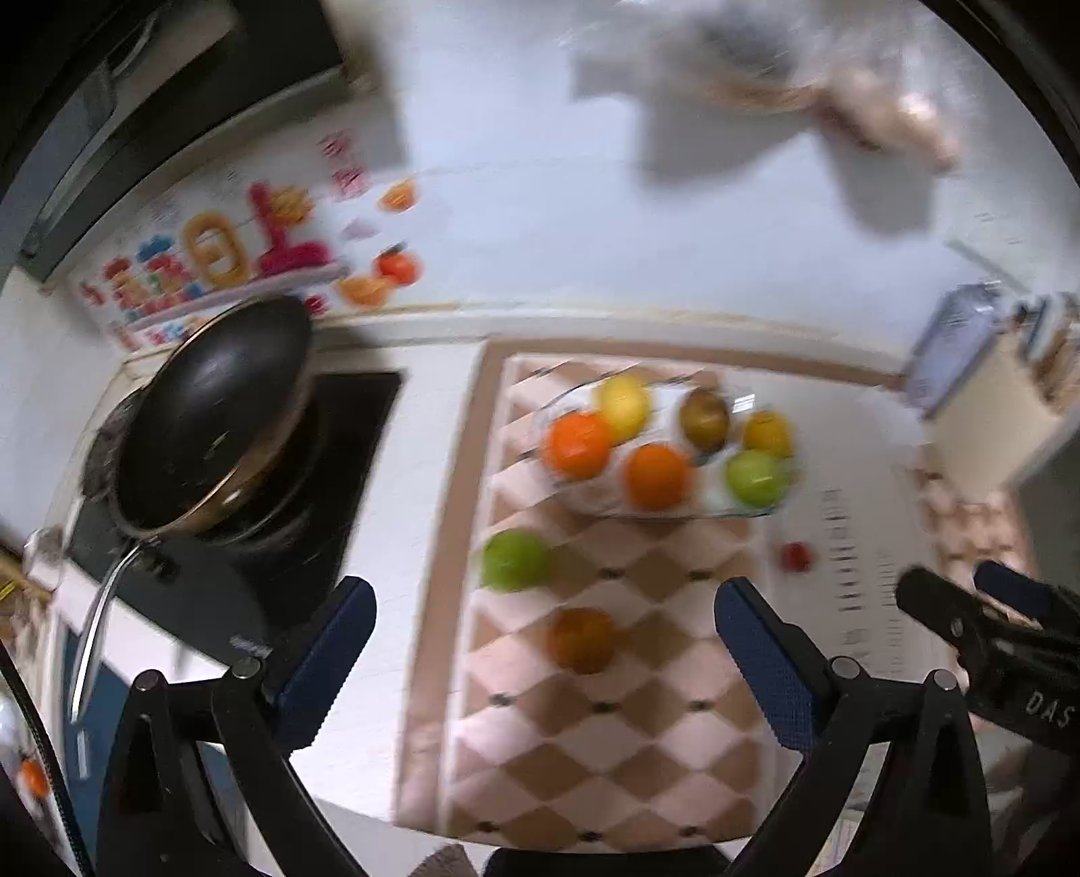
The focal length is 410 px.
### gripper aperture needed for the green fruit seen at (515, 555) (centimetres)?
5.3cm

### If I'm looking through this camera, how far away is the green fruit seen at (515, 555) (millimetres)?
316mm

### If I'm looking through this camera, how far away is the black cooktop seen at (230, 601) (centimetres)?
33.1cm

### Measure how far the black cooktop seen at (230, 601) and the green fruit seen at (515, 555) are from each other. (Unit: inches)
12.7in

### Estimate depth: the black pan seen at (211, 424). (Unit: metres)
0.386m

